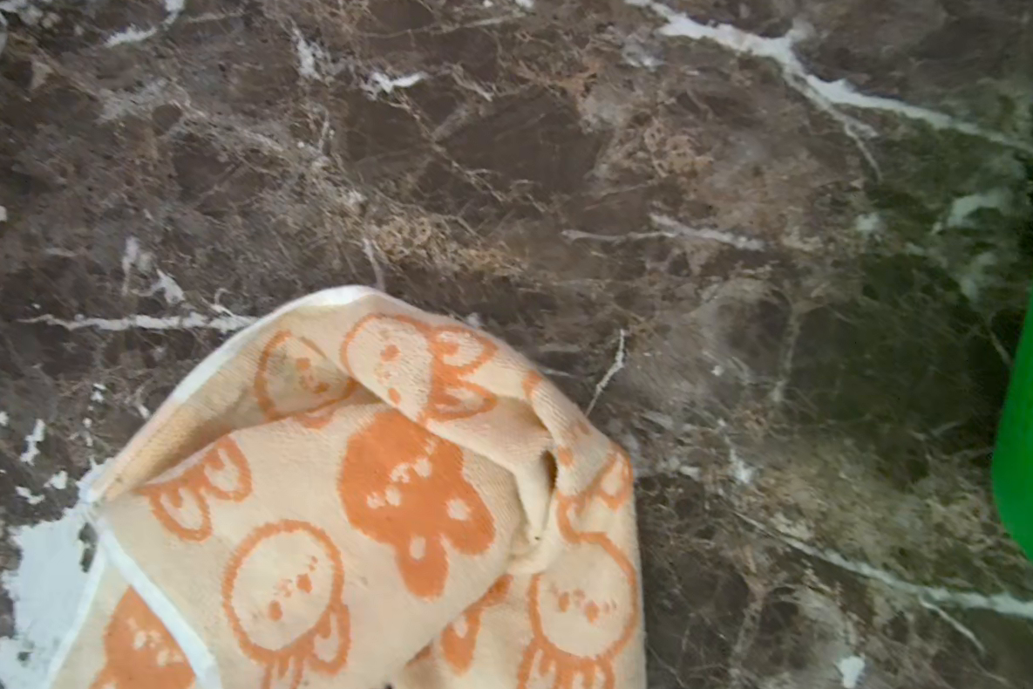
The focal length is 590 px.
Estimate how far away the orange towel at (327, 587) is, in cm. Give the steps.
Real size ~ 20.9 cm
Opposite edges: (98, 544), (642, 646)
Apparent size = sqrt((642 - 98)**2 + (646 - 544)**2) = 553 px
Depth = focal length * real size / apparent size = 590 * 20.9 / 553 = 22.3 cm
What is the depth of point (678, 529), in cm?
23.3
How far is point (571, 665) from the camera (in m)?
0.217
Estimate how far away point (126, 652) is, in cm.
24.3
